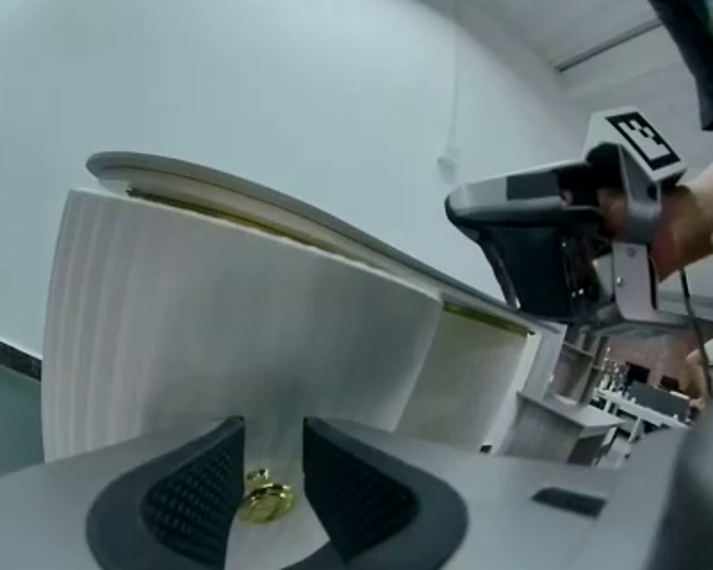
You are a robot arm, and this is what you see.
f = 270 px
Prompt: From where the camera stands, is pixel (262, 159) or pixel (384, 73) closer?
Response: Pixel (262, 159).

Prompt: From where the camera stands, is pixel (485, 120) or pixel (401, 221) closer?
Response: Pixel (401, 221).

Prompt: From where the camera stands, is pixel (384, 227) or pixel (79, 237) closer?
Response: Pixel (79, 237).

Prompt: Pixel (505, 446) is how far from pixel (384, 73)?
Response: 2.049 m.

